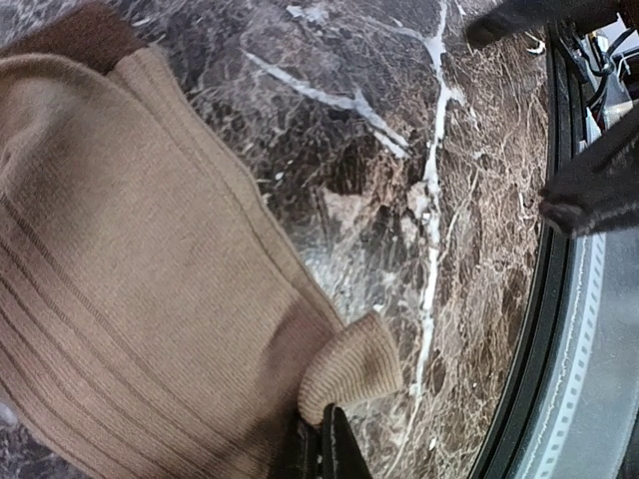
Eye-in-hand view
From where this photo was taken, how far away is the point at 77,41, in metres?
Approximately 0.073 metres.
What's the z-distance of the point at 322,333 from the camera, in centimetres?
10.1 centimetres from the camera.
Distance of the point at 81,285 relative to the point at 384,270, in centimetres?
Straight line: 9.4 centimetres.
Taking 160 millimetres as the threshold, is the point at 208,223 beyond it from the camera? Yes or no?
No.
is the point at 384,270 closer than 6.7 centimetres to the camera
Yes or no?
No.
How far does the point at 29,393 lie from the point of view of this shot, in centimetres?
I'd estimate 5.9 centimetres.
